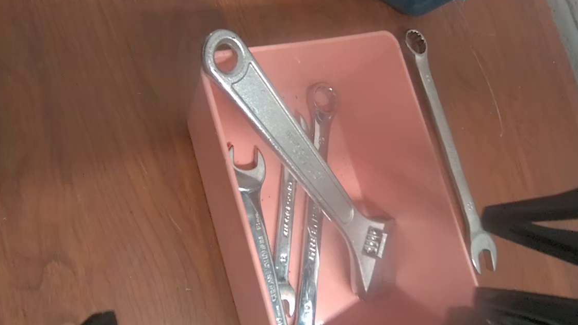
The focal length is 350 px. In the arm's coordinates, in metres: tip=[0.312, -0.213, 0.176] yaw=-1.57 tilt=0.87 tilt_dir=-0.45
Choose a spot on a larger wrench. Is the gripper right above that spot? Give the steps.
Larger wrench: pixel (242, 81)
Spot straight below the gripper: (177, 264)
Error right in the image ≈ 0.012 m
Error up in the image ≈ 0.096 m
Image right, in the arm's axes = (cos(yaw), sin(yaw)) = (cos(-1.57), sin(-1.57)) = (0.001, -1.000)
Image up, in the arm's axes = (-sin(yaw), cos(yaw)) = (1.000, 0.001)
Move = error right · image right + error up · image up = 0.012 · (0.001, -1.000) + 0.096 · (1.000, 0.001) = (0.096, -0.012) m
New position = tip + move = (0.312, -0.213) + (0.096, -0.012) = (0.408, -0.225) m
Length of the move = √(0.096² + (-0.012)²) = 0.097 m
Lined up (within 0.02 m)? 0.097 ≥ 0.02, so no
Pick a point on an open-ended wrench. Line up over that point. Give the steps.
Open-ended wrench: pixel (321, 107)
Spot straight below the gripper: (177, 264)
Error right in the image ≈ 0.118 m
Error up in the image ≈ 0.122 m
Image right, in the arm's axes = (cos(yaw), sin(yaw)) = (cos(-1.57), sin(-1.57)) = (0.001, -1.000)
Image up, in the arm's axes = (-sin(yaw), cos(yaw)) = (1.000, 0.001)
Move = error right · image right + error up · image up = 0.118 · (0.001, -1.000) + 0.122 · (1.000, 0.001) = (0.122, -0.118) m
New position = tip + move = (0.312, -0.213) + (0.122, -0.118) = (0.434, -0.331) m
Length of the move = √(0.122² + (-0.118)²) = 0.170 m
Lined up to begin with (within 0.02 m)? 0.170 ≥ 0.02, so no
